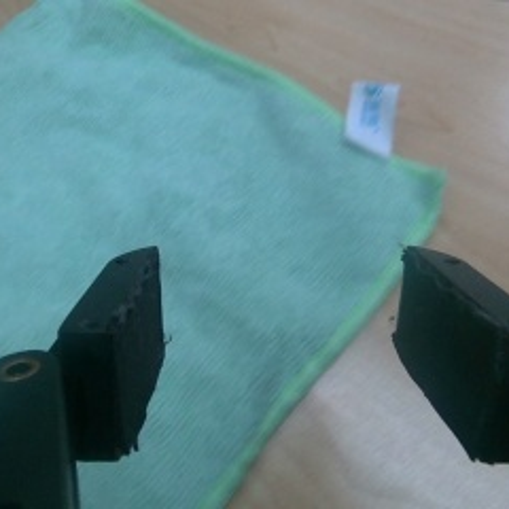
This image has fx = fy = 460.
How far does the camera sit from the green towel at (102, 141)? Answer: 21.9 cm
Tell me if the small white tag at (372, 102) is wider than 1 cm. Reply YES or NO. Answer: YES
